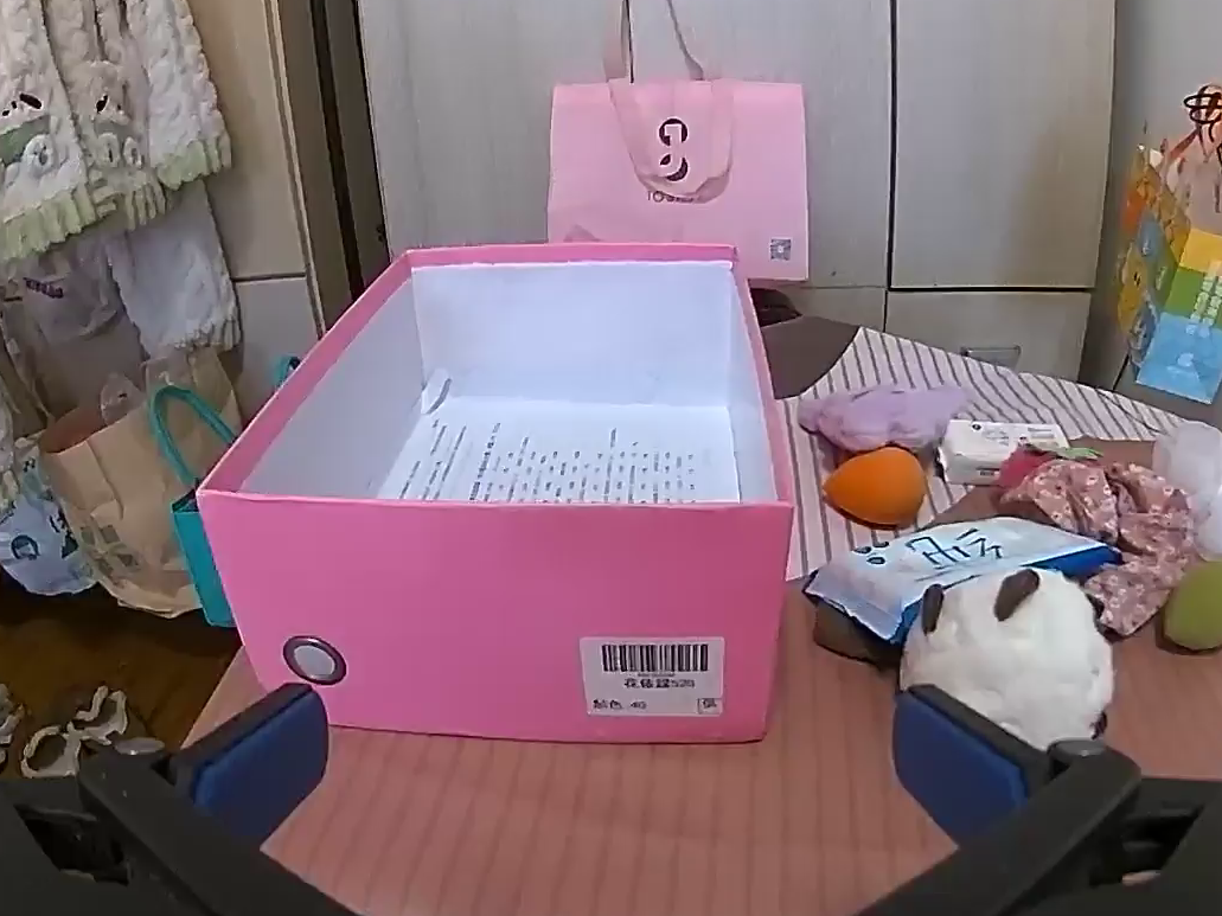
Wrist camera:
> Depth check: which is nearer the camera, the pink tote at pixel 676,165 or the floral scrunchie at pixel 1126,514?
Comparing the pink tote at pixel 676,165 and the floral scrunchie at pixel 1126,514, the smaller distance from the camera belongs to the floral scrunchie.
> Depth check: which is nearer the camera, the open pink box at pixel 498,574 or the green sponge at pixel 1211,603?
Comparing the open pink box at pixel 498,574 and the green sponge at pixel 1211,603, the smaller distance from the camera belongs to the open pink box.
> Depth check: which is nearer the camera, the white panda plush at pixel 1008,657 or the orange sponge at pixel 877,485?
Comparing the white panda plush at pixel 1008,657 and the orange sponge at pixel 877,485, the smaller distance from the camera belongs to the white panda plush.
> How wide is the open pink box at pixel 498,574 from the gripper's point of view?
Measured across, the open pink box at pixel 498,574 comes to 20.3 centimeters.
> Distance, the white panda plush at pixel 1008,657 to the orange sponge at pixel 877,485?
The real-world distance between the white panda plush at pixel 1008,657 and the orange sponge at pixel 877,485 is approximately 16.7 centimeters.
